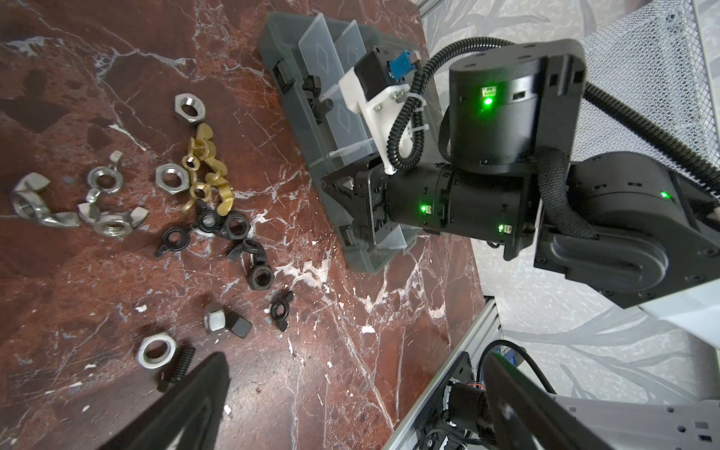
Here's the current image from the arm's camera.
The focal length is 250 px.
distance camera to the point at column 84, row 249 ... 185 millimeters
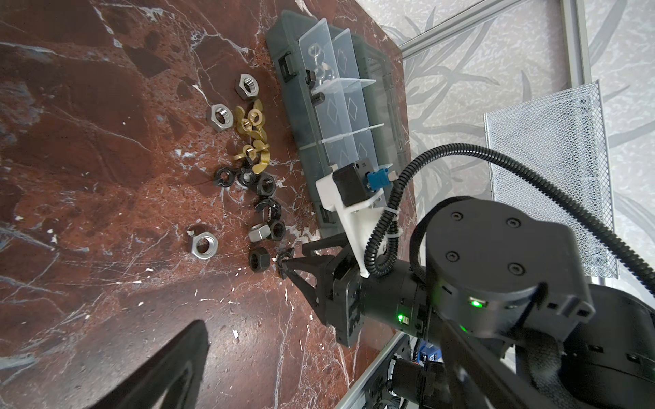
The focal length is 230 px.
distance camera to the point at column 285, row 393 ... 292 millimeters
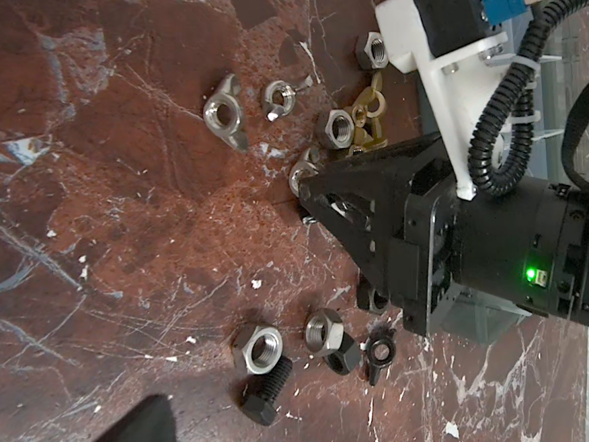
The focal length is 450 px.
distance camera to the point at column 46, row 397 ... 224 millimeters
